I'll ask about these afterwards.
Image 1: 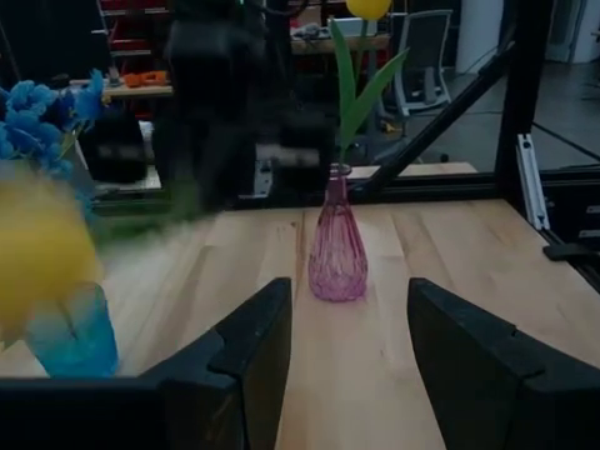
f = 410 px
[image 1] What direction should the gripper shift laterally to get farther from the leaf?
Left
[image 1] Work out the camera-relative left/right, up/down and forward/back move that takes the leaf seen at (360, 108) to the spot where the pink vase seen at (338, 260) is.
2 centimetres to the left, then 14 centimetres down, then 7 centimetres forward
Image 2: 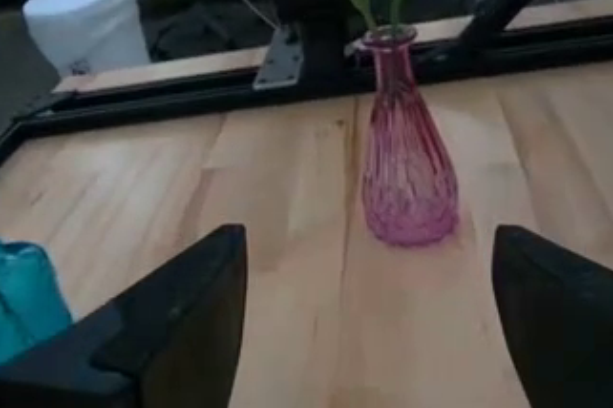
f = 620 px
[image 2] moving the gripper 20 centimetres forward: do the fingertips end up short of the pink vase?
Yes
